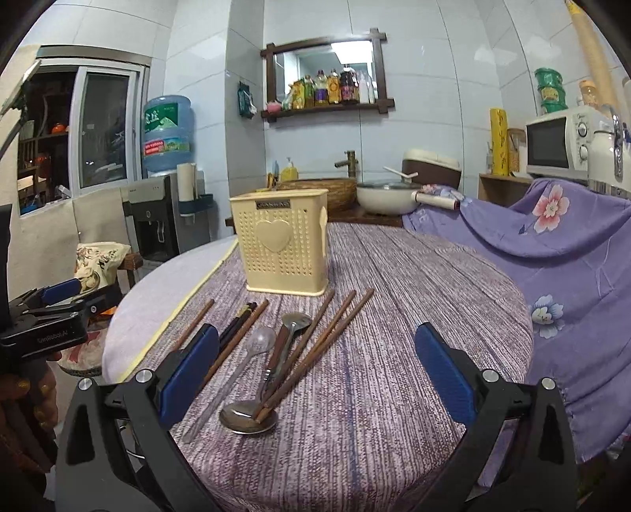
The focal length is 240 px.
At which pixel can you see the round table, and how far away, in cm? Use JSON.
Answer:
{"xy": [395, 354], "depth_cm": 23.3}

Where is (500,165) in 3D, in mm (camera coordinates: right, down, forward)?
(933, -446, 898)

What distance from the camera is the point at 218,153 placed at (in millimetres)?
1067

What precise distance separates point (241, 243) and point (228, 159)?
893 mm

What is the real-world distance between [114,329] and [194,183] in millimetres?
836

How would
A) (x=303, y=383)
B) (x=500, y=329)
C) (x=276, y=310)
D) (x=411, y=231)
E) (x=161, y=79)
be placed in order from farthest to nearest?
(x=161, y=79) → (x=411, y=231) → (x=276, y=310) → (x=500, y=329) → (x=303, y=383)

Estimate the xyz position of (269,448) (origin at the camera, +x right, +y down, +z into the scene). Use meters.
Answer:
(-0.034, 0.147, 0.137)

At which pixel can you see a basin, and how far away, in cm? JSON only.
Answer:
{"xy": [340, 196], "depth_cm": 102.4}

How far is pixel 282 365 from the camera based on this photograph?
22.5 cm

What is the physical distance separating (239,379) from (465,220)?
2.710 feet

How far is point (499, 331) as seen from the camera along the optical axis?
232 millimetres

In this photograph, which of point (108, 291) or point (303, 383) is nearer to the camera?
point (108, 291)

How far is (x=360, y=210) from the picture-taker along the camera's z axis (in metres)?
1.055

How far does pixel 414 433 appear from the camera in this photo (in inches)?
5.46

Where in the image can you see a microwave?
(560, 142)

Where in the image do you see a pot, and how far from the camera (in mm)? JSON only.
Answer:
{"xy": [388, 196], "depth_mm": 881}

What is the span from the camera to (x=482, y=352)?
206 millimetres

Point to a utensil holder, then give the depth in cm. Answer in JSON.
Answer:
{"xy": [284, 252], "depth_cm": 35.7}

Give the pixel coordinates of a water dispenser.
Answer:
(157, 220)

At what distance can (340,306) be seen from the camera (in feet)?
1.116

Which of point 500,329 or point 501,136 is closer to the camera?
point 500,329

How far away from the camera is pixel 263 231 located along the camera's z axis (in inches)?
13.83

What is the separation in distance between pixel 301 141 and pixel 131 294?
1.246 metres
